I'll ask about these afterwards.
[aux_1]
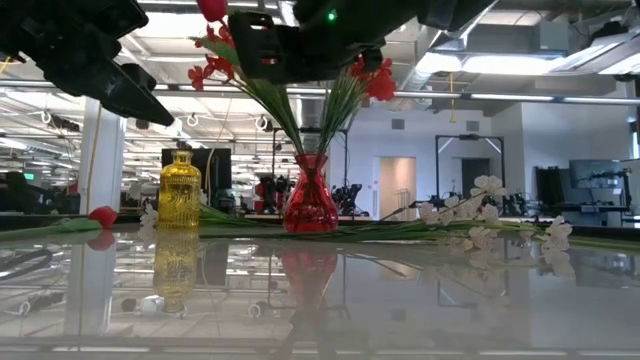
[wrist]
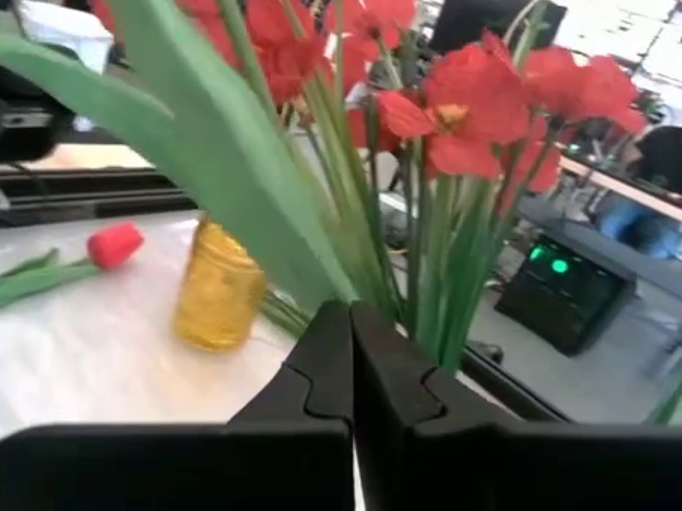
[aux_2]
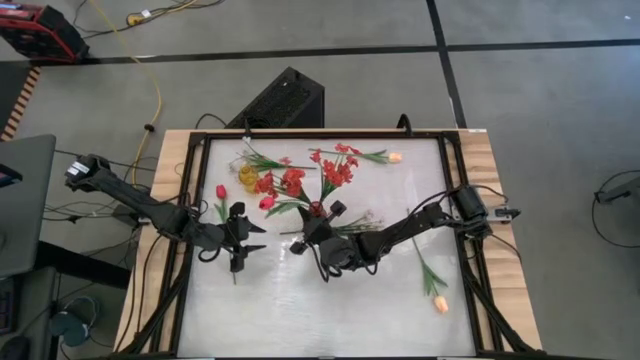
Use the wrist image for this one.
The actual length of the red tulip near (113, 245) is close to 1.8 in.
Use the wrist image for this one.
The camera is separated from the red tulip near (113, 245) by 16.0 in.
